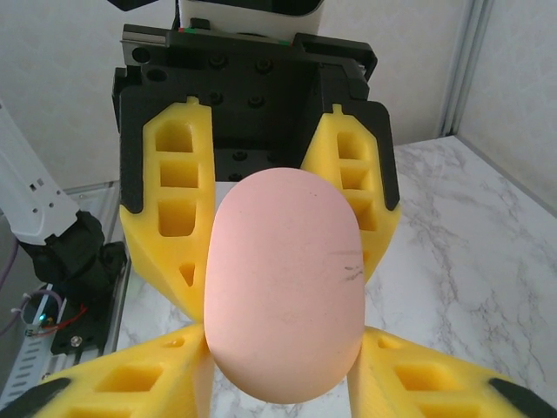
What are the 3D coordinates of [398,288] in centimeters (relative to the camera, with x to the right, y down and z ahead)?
(16.9, 11.4, 48.5)

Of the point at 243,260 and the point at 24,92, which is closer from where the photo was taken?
the point at 243,260

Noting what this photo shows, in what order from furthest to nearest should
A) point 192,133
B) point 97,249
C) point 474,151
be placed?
point 474,151 > point 97,249 > point 192,133

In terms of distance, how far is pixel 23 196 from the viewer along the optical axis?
0.371 metres

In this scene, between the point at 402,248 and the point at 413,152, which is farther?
the point at 413,152

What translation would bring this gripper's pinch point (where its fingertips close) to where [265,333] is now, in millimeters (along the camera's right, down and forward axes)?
(-4, -6, -13)

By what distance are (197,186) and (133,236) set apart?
0.024m

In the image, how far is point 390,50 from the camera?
0.695 metres

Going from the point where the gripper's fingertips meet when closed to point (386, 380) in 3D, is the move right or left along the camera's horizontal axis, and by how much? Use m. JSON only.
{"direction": "right", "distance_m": 0.019}

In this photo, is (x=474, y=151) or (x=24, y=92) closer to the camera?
(x=24, y=92)

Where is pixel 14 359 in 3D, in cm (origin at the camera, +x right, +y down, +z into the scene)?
(-35.4, 20.0, 45.0)

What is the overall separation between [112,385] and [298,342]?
0.040 meters

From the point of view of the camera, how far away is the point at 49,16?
0.541 metres

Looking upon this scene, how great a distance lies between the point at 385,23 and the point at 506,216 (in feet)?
1.391

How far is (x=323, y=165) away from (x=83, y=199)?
2.383 ft

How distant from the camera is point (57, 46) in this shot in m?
0.568

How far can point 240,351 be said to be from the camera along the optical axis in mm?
80

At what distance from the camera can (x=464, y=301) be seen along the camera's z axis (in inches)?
18.10

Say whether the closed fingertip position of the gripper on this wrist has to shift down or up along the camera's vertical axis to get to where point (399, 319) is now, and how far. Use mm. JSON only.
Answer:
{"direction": "down", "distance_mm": 111}

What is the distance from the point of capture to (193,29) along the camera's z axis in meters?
0.124

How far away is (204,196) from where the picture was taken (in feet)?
0.335

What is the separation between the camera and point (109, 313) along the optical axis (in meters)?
0.481

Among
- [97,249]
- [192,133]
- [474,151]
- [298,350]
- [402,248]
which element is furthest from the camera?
[474,151]

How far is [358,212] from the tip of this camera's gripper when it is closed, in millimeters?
50

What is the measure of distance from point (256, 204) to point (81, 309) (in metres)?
0.497

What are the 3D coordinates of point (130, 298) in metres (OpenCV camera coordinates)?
(-0.228, 0.136, 0.514)

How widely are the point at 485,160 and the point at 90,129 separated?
80.5 cm
